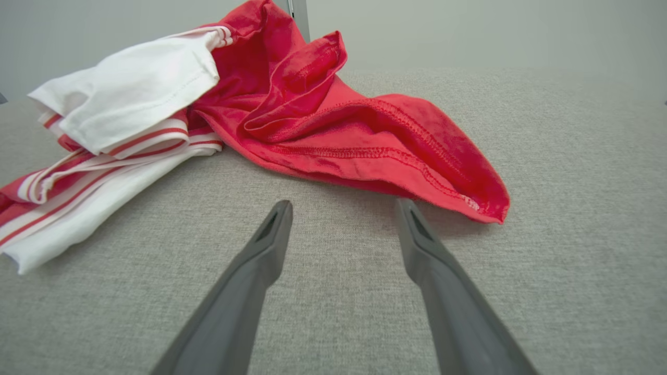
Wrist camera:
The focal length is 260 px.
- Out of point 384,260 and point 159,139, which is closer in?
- point 384,260
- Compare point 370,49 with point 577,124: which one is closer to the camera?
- point 577,124
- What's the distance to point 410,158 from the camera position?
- 12.1 centimetres
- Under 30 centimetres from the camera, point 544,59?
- no
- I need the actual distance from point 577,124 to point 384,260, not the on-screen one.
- 23.2 centimetres
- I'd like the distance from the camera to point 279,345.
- 11.8 centimetres
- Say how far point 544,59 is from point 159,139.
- 79.7 centimetres
